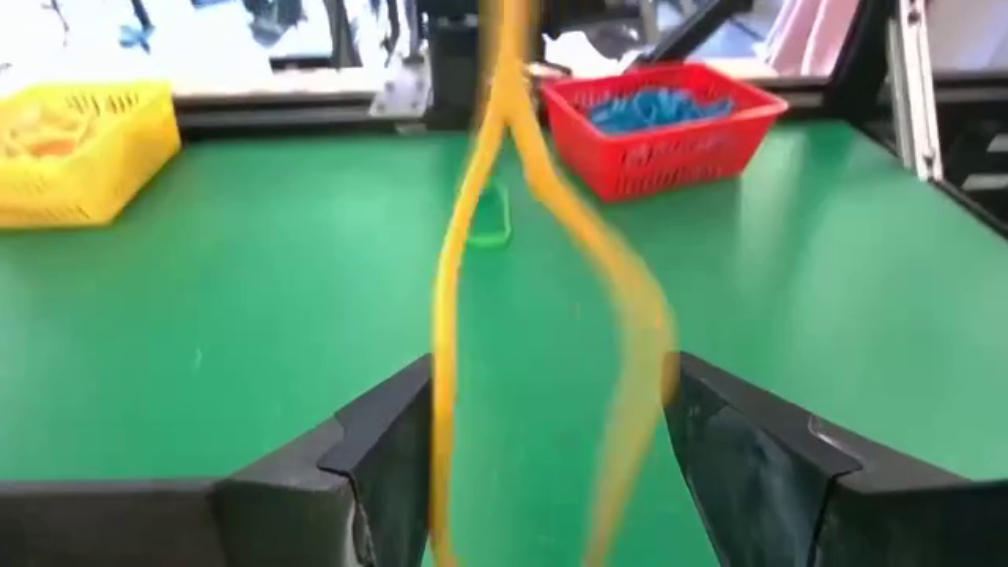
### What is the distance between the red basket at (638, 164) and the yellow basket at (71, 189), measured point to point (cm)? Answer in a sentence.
A straight line from the red basket at (638, 164) to the yellow basket at (71, 189) would be 37.3 cm long.

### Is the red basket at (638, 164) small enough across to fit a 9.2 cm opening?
no

